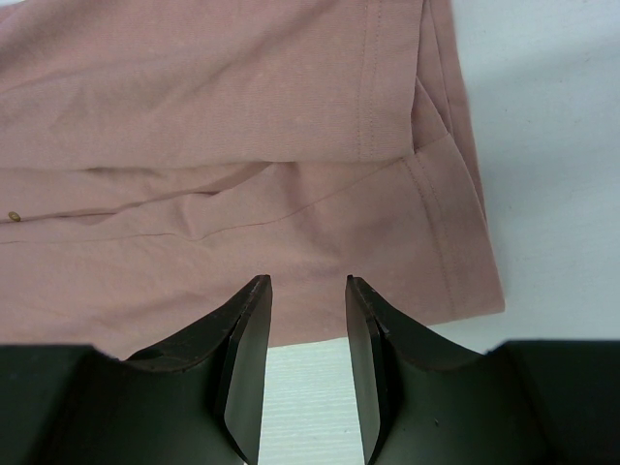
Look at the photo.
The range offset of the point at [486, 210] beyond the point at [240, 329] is 4.3 inches.
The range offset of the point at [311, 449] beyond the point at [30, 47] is 2.0 inches.
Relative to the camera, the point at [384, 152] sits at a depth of 7.5 inches.
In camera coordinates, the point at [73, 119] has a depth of 8.5 inches.
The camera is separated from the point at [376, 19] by 7.1 inches.
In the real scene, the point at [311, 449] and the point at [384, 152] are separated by 8.0 inches, point to point.
